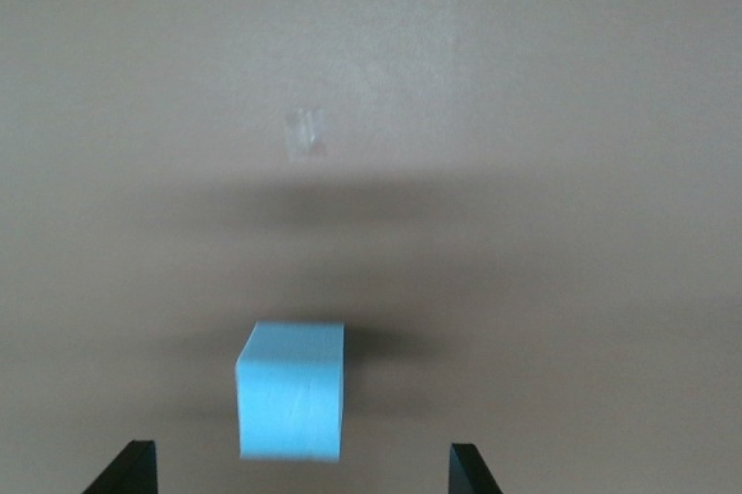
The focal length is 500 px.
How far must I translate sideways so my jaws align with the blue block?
1.4 cm to the left
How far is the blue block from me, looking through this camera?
about 25.8 cm
